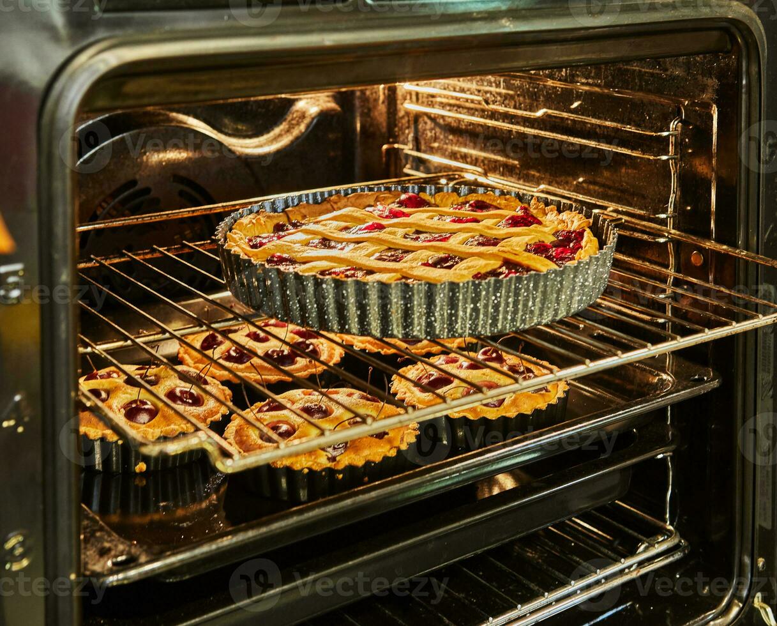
I'm curious how long the speckled metal baking pan at pixel (415,296) is. Use centimetres. Round it. Answer in JSON. Answer: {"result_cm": 24}
Can u tell how long the cherry tartlet at pixel (318,416) is
Use centimetres. Round it. Answer in JSON. Answer: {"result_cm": 13}
Check the length of the lattice pastry crust at pixel (415,238). Use centimetres. Round it. Answer in JSON. Answer: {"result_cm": 26}
Could you work out the distance between the speckled metal baking pan at pixel (415,296) and the cherry tartlet at pixel (318,416), in centimetres? Round it. Answer in JSON. Answer: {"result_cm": 12}
